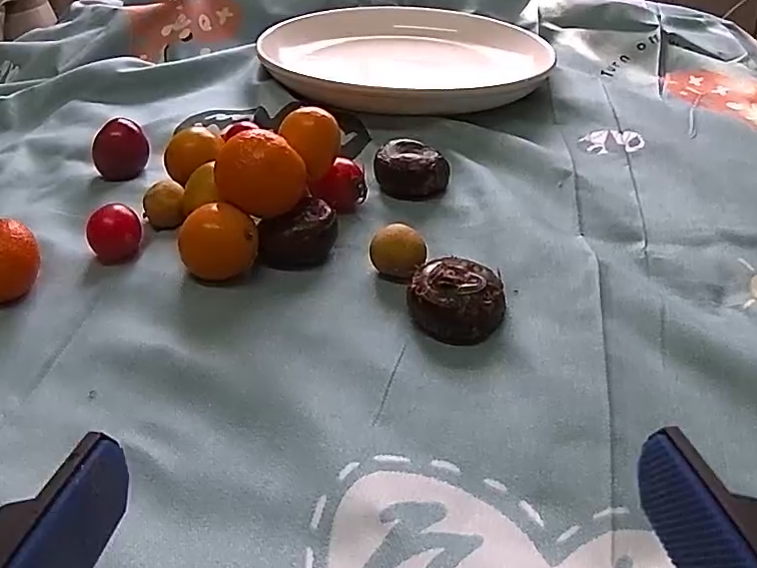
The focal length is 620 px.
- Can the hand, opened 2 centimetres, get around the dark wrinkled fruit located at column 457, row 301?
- no
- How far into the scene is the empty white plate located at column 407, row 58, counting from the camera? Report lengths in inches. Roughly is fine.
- The empty white plate located at column 407, row 58 lies at roughly 21 inches from the camera.
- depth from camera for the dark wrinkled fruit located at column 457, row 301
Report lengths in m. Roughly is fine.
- Looking through the camera, the dark wrinkled fruit located at column 457, row 301 is about 0.26 metres away.
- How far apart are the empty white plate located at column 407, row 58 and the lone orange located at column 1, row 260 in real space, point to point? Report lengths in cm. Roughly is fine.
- In the real scene, the empty white plate located at column 407, row 58 and the lone orange located at column 1, row 260 are separated by 39 centimetres, point to point.
